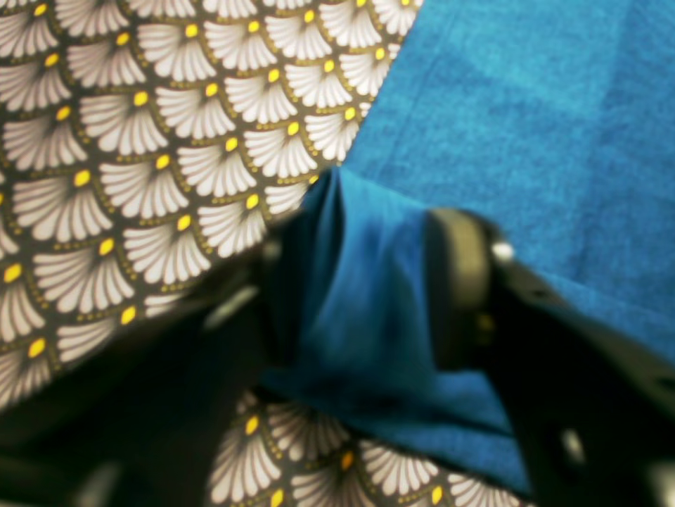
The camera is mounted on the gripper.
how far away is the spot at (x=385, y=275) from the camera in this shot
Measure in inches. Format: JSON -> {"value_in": 5.8}
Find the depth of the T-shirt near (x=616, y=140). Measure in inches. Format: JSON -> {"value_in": 8.1}
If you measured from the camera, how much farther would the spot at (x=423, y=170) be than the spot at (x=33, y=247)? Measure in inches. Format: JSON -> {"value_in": 1.4}
